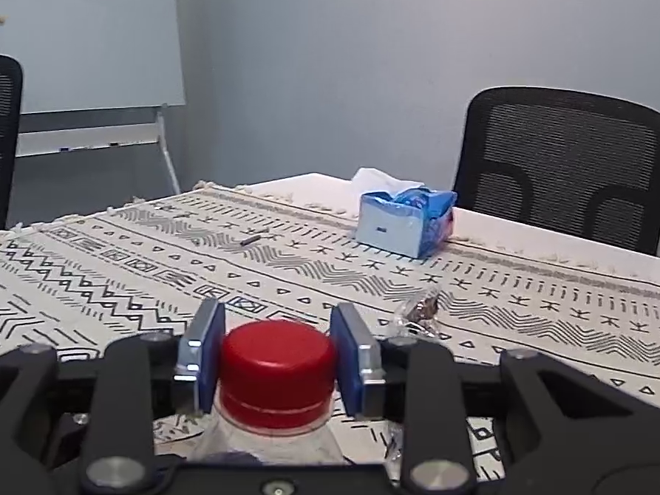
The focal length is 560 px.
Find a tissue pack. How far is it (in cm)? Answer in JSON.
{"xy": [411, 222], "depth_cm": 72.4}
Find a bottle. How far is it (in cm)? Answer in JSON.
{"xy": [271, 409], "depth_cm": 11.6}
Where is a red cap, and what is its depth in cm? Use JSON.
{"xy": [276, 366], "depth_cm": 11.5}
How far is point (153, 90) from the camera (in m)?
2.227
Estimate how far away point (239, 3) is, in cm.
227.8
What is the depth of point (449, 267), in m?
0.704
